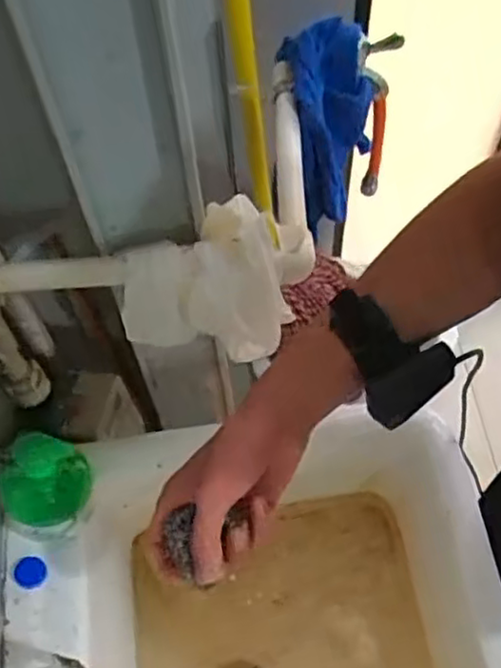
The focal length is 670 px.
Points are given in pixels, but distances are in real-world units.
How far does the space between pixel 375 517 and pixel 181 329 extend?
1.308ft

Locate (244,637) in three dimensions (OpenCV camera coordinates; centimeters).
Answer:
(-0.7, 37.4, 79.3)

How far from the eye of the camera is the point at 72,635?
660 millimetres

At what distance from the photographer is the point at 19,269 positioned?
62.4 centimetres

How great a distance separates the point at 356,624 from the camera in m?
0.802

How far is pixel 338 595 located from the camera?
0.819 meters

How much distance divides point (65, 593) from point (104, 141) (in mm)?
436

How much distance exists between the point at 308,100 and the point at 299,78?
0.90 inches

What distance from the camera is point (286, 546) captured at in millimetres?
836

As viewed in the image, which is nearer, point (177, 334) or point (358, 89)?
point (177, 334)

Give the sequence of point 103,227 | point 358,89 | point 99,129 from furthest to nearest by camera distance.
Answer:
point 358,89 > point 103,227 > point 99,129

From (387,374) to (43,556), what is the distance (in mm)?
419

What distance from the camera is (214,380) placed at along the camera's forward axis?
89.4 cm

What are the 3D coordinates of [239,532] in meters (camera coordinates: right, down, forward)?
(-0.008, 0.147, 0.483)

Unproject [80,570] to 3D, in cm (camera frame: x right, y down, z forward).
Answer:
(-17.5, 24.8, 69.4)

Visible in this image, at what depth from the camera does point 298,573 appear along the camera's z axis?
2.713 ft

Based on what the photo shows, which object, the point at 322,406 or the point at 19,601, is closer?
the point at 322,406

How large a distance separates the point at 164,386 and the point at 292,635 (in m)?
0.352

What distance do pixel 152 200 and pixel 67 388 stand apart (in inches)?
11.36

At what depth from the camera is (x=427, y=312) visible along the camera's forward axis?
1.592 ft

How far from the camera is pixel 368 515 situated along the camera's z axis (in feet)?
2.789

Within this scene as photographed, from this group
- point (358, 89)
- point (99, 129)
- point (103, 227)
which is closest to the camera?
point (99, 129)
